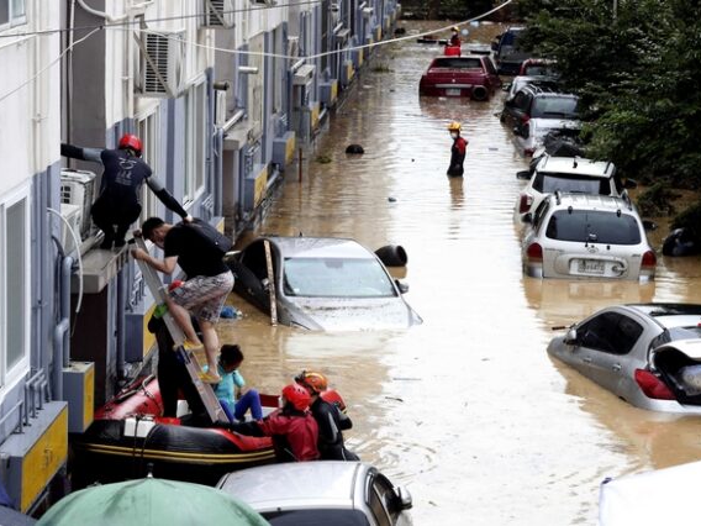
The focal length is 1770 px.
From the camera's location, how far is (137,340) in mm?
17646

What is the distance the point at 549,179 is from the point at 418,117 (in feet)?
54.5

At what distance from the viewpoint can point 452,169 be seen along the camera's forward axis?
36.2 meters

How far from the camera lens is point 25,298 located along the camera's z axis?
12895 mm

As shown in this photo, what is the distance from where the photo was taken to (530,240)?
25.7 m

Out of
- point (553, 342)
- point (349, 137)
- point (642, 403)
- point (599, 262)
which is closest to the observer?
point (642, 403)

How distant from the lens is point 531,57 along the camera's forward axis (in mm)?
54840

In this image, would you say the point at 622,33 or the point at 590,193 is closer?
the point at 590,193

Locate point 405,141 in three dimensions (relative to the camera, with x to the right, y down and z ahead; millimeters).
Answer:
(1288, -2851, 41569)

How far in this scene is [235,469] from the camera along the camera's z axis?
1425 centimetres

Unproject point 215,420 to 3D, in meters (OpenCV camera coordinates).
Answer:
(-1.16, 1.35, 15.24)

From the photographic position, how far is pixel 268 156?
3284cm

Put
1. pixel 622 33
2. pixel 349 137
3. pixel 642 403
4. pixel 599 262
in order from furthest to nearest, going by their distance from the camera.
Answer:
pixel 349 137, pixel 622 33, pixel 599 262, pixel 642 403

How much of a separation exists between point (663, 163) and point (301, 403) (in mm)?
15787

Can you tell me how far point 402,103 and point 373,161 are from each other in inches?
421

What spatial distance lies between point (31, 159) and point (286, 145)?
818 inches

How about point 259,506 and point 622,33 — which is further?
point 622,33

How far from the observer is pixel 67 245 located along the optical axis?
14458mm

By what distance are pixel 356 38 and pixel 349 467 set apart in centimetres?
4459

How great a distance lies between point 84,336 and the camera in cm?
1697

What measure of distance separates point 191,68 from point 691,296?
8.13 m

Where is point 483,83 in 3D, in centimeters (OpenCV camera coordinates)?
(374, -506, 4993)

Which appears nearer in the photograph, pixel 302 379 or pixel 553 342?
pixel 302 379
